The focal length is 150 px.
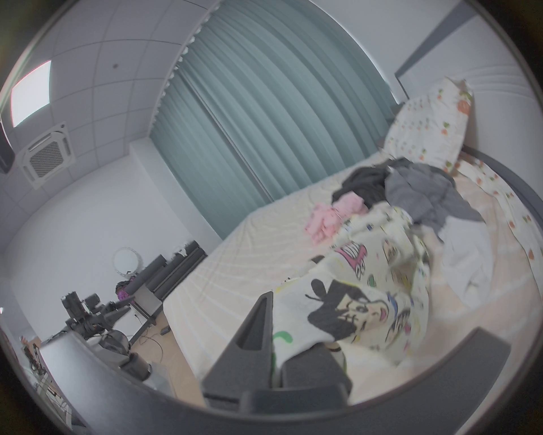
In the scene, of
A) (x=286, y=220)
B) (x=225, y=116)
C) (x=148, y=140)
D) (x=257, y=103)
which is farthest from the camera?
(x=148, y=140)

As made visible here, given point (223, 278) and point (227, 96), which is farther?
point (227, 96)

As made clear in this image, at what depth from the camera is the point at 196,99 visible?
1.497 m

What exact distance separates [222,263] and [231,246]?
23.7 cm

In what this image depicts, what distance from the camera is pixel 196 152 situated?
1.997 m

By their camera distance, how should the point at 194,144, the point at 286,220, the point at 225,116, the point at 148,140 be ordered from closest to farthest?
the point at 286,220 → the point at 225,116 → the point at 194,144 → the point at 148,140

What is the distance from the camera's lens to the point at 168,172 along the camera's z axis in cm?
249.6

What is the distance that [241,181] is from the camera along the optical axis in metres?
1.937

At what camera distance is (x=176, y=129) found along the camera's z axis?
6.255ft

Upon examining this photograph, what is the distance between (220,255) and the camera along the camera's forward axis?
1.150 m

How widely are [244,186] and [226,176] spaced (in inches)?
12.73

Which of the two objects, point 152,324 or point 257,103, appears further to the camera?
point 152,324

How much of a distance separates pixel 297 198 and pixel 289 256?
0.719m

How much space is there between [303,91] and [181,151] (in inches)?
82.73

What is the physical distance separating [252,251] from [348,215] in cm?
57.0

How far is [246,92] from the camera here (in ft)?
4.134

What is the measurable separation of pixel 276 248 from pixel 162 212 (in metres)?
2.823

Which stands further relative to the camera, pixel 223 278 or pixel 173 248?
pixel 173 248

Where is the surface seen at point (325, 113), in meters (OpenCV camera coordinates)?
(0.504, -0.954, 1.126)

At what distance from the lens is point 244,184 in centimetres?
194.1

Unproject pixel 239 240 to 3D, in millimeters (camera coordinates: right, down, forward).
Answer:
(-255, 189, 1169)

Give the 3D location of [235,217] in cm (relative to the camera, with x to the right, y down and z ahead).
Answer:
(-59.7, 0.1, 239.9)

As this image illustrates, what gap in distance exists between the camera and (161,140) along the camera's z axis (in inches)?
86.42
